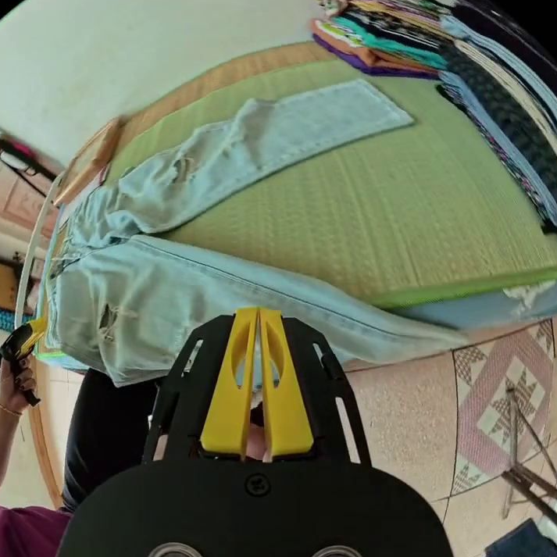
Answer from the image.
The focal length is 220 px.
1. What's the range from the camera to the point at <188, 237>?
Looks like 0.378 m.
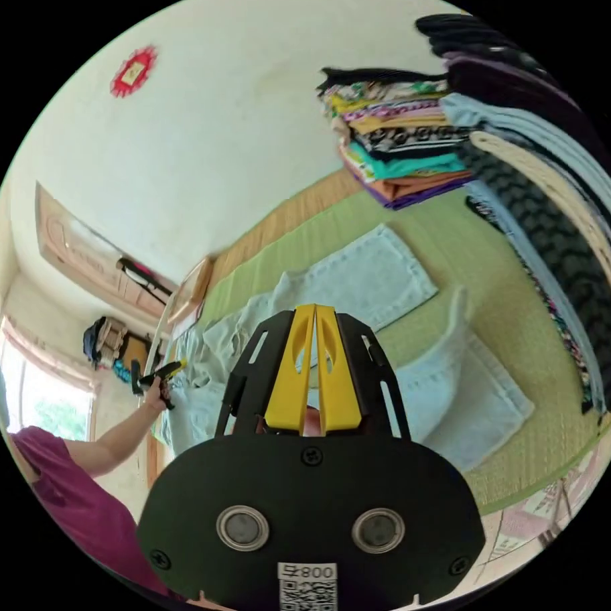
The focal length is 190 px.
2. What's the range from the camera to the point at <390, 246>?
Looks like 0.359 m.
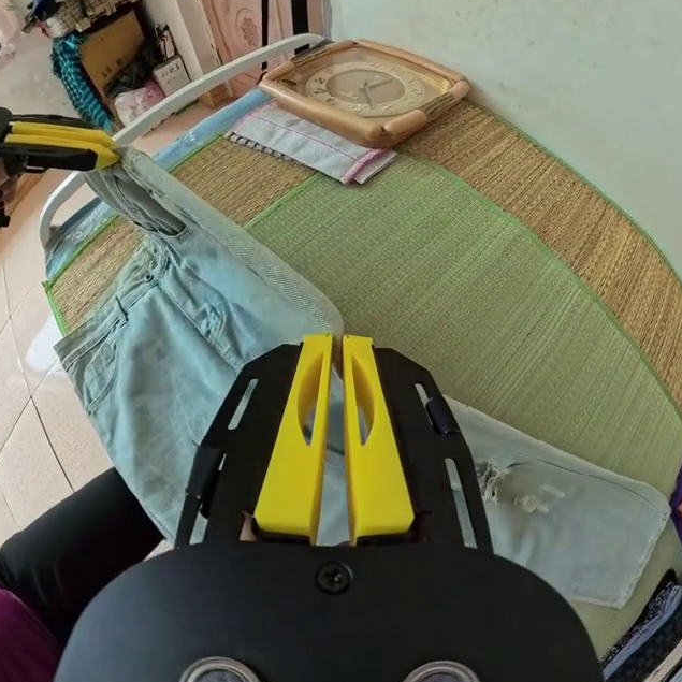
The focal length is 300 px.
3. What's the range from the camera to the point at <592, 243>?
Looks like 0.456 m.
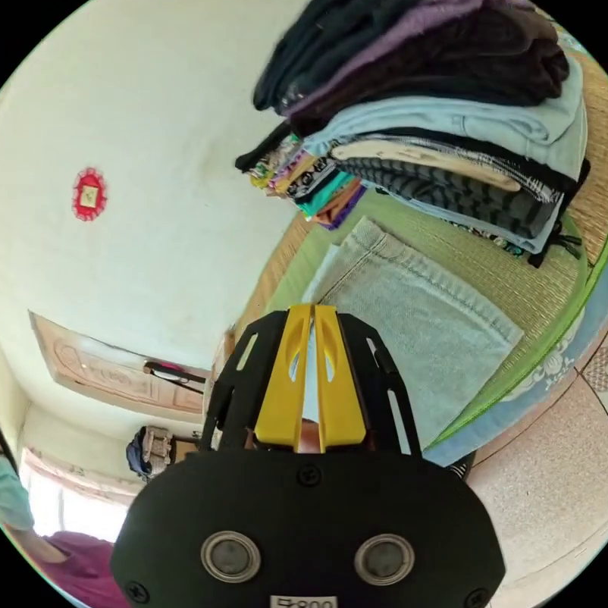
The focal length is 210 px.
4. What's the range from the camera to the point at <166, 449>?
Looks like 1.736 m.
